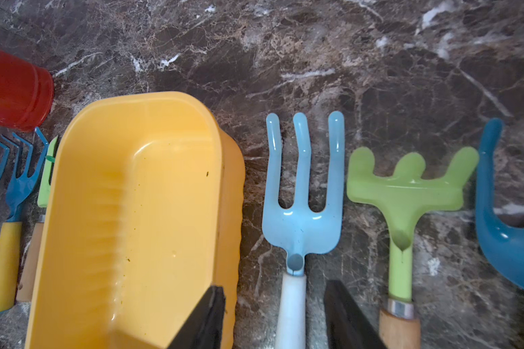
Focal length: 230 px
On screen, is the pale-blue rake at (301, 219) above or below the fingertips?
above
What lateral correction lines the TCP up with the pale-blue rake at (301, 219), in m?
0.025 meters right
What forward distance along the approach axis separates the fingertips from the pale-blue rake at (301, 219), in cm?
8.2 centimeters
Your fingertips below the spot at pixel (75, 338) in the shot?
no
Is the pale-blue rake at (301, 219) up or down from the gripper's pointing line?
down
